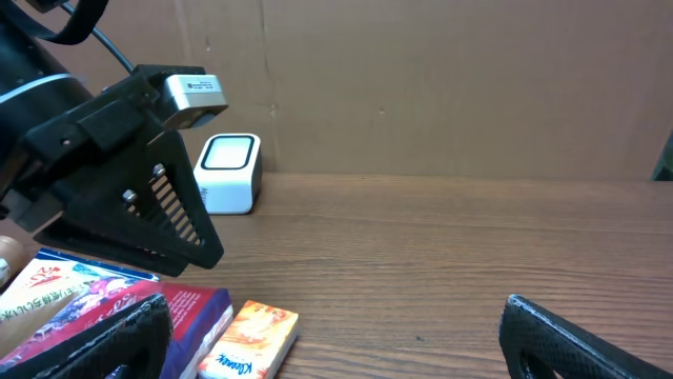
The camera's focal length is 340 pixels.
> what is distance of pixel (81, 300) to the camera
The camera is separated from pixel (81, 300) by 0.276 m.
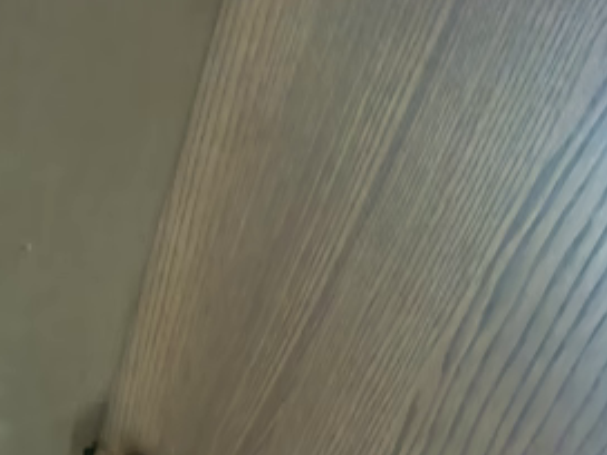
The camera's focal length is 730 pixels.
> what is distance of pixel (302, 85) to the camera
The camera is separated from pixel (302, 85) by 0.476 m.
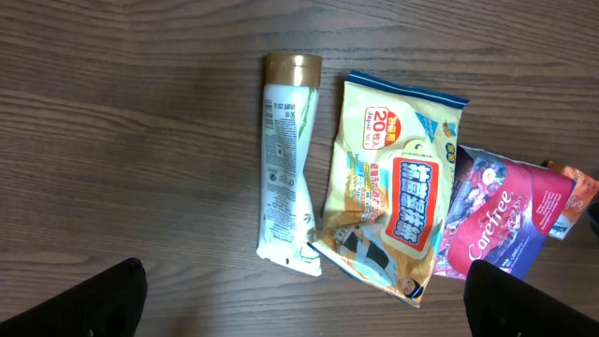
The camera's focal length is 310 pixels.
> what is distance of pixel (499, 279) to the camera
The camera is separated from pixel (499, 279) by 0.077 m.
